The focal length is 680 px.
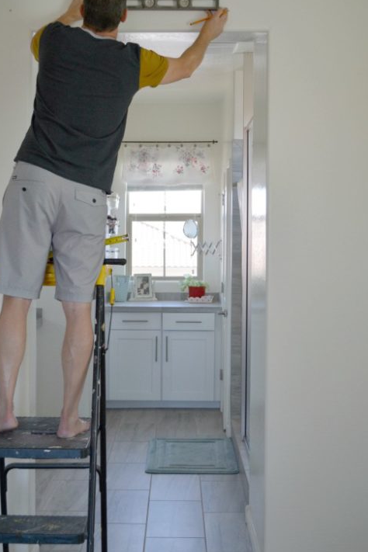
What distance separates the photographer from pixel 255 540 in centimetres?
333

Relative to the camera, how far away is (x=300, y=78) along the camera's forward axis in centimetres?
298

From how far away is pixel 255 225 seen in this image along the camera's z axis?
338 centimetres

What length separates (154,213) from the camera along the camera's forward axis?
6.84m

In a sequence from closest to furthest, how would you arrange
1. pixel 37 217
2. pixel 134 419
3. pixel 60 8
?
pixel 37 217
pixel 60 8
pixel 134 419

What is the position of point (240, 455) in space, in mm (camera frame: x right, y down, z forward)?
(374, 1193, 4628)

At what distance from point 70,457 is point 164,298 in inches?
178

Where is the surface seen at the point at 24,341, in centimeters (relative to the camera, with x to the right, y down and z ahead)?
(-54, 22, 230)

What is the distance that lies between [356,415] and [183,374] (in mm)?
3083

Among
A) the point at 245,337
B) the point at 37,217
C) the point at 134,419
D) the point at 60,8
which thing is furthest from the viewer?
the point at 134,419

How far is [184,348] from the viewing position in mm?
6036

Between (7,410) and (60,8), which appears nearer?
(7,410)

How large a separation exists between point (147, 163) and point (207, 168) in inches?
23.0

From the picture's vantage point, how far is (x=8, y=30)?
9.65 ft

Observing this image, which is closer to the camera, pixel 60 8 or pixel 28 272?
pixel 28 272

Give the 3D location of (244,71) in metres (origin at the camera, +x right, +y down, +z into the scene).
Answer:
(0.41, -1.37, 4.48)

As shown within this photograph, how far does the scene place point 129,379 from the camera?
19.8ft

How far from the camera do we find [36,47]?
2.43 m

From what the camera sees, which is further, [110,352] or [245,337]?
[110,352]

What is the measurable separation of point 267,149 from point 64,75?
1.14m

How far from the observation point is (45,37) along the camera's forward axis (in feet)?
7.23

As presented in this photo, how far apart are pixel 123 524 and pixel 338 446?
51.5 inches

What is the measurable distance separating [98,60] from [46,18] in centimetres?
93
